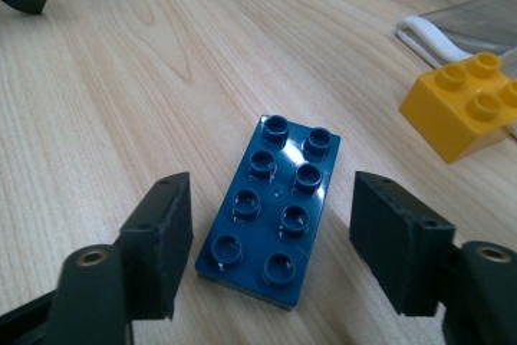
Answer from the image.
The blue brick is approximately 31 mm in width.
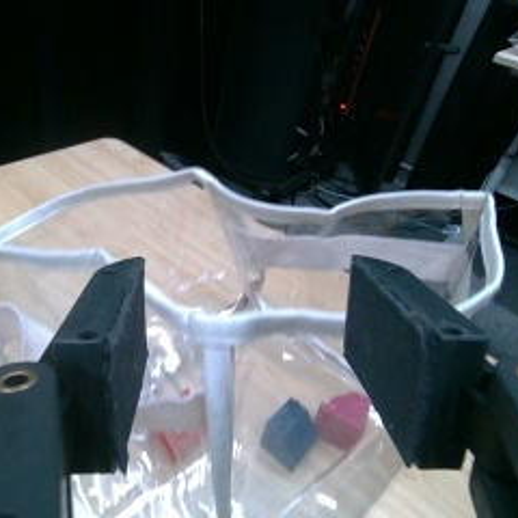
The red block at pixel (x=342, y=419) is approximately 33 mm in width.
